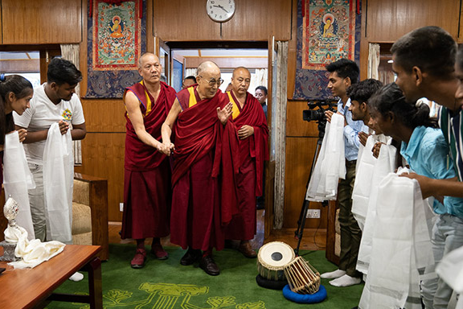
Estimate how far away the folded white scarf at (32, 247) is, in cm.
199.5
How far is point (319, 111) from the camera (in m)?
3.26
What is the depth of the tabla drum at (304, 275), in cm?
257.0
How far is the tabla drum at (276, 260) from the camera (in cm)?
273.8
